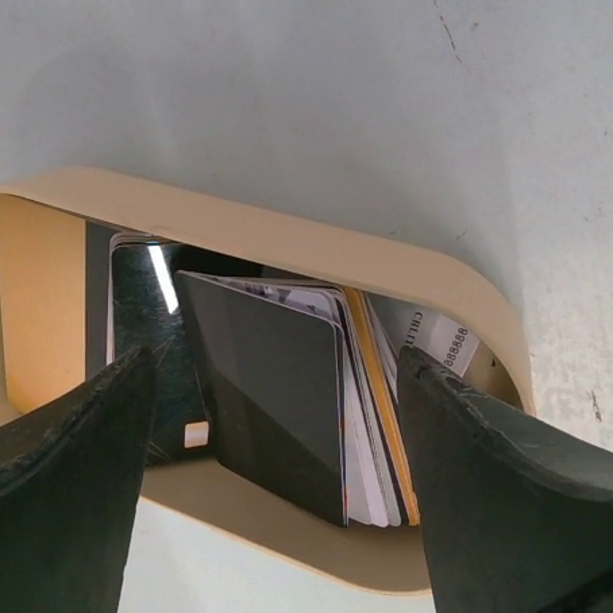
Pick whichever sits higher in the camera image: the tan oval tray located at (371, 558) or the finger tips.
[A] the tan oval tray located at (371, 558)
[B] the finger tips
[B]
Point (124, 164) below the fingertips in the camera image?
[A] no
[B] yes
[A]
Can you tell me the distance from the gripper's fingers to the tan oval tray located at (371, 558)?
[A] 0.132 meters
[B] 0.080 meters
[B]
